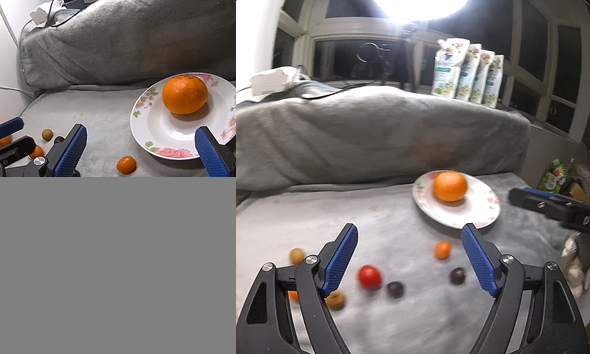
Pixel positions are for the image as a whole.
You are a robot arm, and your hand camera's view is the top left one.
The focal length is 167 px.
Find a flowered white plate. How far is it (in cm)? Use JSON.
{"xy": [233, 126], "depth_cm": 19.4}
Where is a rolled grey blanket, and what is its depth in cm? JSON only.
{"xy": [179, 26], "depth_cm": 26.5}
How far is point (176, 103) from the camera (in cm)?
23.8
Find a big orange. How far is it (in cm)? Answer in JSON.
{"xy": [184, 95], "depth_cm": 23.3}
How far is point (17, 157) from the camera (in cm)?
11.5
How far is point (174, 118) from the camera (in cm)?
27.3
